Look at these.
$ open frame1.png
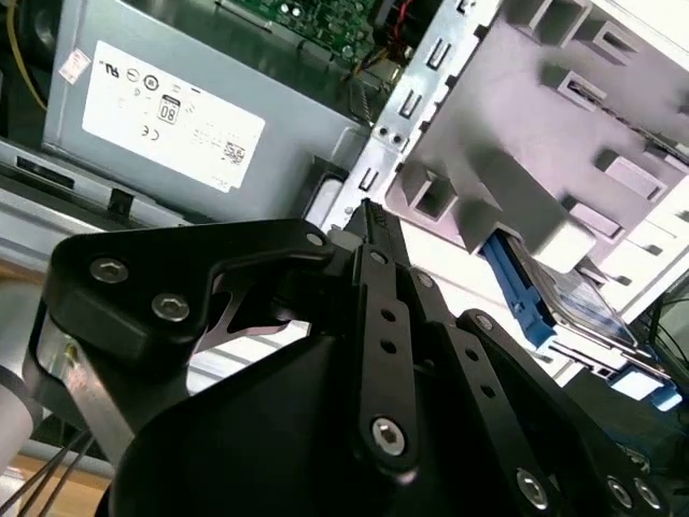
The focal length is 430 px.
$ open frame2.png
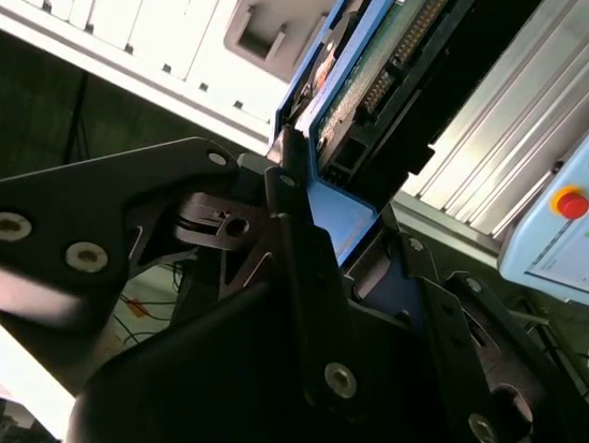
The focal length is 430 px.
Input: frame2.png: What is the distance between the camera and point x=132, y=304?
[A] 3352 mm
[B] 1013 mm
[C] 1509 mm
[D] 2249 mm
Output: [C] 1509 mm
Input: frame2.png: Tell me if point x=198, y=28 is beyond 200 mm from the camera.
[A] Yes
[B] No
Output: [A] Yes
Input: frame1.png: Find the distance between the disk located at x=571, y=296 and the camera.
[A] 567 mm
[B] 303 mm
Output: [B] 303 mm
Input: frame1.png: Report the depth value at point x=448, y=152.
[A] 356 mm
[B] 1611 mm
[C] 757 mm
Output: [A] 356 mm
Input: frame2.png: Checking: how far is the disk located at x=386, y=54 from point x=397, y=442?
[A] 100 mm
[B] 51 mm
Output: [A] 100 mm
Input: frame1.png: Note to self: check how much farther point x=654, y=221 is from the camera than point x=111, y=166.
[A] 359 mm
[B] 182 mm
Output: [B] 182 mm
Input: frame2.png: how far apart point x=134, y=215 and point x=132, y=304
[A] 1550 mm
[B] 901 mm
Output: [A] 1550 mm
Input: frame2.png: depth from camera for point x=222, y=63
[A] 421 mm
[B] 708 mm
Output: [A] 421 mm
